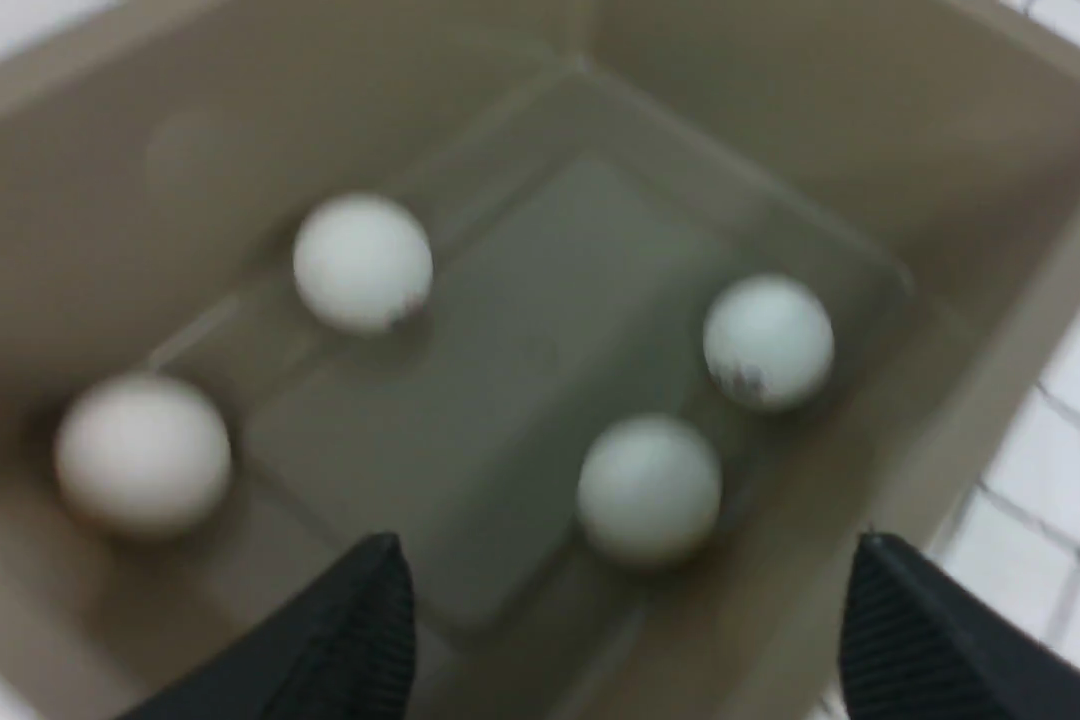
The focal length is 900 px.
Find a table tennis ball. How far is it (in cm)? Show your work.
Location: (360, 261)
Edges: (293, 264), (432, 264)
Apparent size = 432 - 293 = 139 px
Real size ~ 4.2 cm
Distance = focal length * real size / apparent size = 900 * 4.2 / 139 = 27.2 cm
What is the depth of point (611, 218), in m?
0.33
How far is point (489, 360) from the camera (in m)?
0.29
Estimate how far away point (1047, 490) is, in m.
0.30
